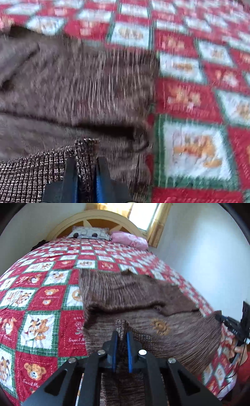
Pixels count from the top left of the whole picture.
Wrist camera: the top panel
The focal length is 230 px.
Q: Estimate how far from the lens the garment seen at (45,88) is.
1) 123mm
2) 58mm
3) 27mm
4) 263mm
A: 4
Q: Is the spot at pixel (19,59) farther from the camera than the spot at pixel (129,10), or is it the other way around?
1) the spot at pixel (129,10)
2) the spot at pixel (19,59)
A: 1
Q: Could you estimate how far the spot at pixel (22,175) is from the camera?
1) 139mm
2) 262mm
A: 1
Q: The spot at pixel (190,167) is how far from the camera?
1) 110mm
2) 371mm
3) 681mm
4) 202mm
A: 4
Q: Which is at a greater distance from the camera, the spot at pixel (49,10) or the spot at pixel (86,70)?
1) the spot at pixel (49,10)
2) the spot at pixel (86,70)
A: 1
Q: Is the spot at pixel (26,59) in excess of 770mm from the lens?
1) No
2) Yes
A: 1
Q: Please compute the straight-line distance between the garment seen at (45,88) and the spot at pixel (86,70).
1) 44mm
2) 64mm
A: 2
